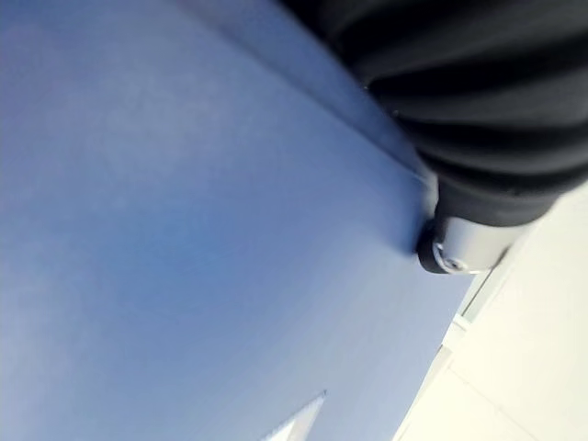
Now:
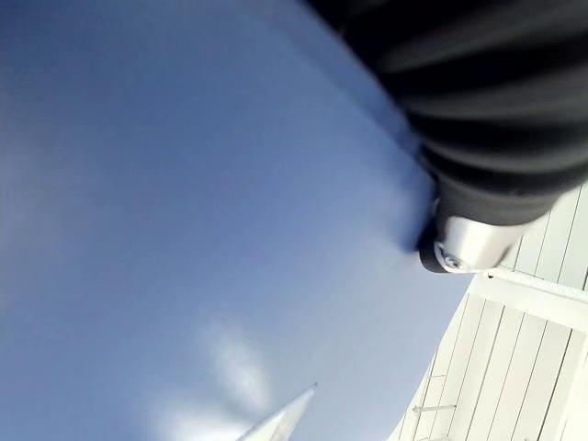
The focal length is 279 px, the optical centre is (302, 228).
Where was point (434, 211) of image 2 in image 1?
on the gripper
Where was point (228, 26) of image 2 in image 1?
out of view
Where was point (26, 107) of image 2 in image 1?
out of view
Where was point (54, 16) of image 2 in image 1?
out of view
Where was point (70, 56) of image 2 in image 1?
out of view
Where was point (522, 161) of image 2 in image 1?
on the gripper
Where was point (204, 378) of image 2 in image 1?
out of view
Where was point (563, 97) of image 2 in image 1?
on the gripper
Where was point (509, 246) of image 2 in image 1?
on the gripper
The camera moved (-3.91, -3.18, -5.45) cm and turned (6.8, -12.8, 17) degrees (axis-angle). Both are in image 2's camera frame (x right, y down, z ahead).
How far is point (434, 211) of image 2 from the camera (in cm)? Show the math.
Same point in image 1: it moves with the camera, so can't triangulate
Depth by eye ≈ 9.5 cm
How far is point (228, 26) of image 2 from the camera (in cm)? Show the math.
Same point in image 1: out of view, so can't triangulate
Depth by eye ≈ 4.3 cm
